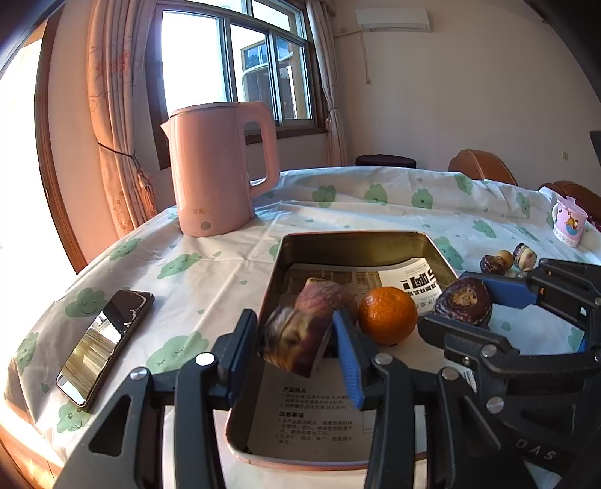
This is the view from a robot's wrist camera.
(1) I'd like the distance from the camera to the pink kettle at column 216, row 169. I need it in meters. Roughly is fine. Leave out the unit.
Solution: 0.32
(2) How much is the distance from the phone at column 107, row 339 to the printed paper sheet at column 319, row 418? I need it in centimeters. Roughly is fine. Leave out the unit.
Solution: 21
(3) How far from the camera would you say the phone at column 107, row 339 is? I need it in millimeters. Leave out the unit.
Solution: 164
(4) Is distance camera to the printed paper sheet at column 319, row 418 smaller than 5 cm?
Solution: no
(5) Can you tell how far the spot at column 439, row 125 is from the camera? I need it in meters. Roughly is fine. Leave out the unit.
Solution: 1.72
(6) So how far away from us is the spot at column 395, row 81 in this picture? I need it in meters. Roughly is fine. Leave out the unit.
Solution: 1.70
